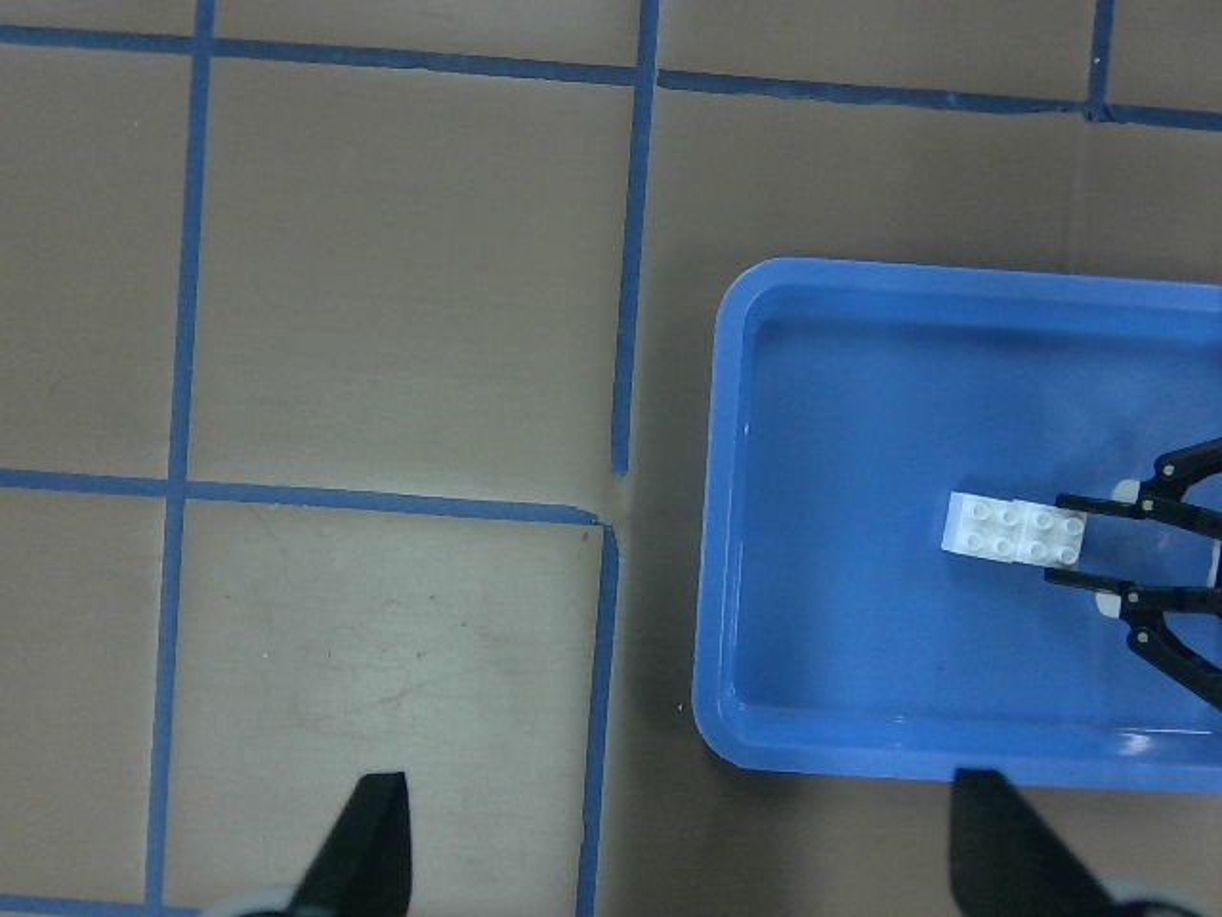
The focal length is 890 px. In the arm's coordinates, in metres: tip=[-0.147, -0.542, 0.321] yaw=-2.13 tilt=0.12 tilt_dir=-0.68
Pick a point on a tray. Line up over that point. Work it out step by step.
Tray: pixel (863, 650)
Where the gripper would land: (635, 572)
Offset right in the picture ≈ 0.126 m
Offset up in the picture ≈ -0.045 m
Picture right, in the arm's axes = (cos(yaw), sin(yaw)) = (cos(-2.13), sin(-2.13)) = (-0.531, -0.848)
Picture up, in the arm's axes = (-sin(yaw), cos(yaw)) = (0.848, -0.531)
Move = offset right · picture right + offset up · picture up = 0.126 · (-0.531, -0.848) + (-0.045) · (0.848, -0.531) = (-0.105, -0.083) m
New position = tip + move = (-0.147, -0.542) + (-0.105, -0.083) = (-0.252, -0.625) m
Length of the move = √((-0.105)² + (-0.083)²) = 0.134 m
Lined up before moving (within 0.02 m)? 0.134 ≥ 0.02, so no
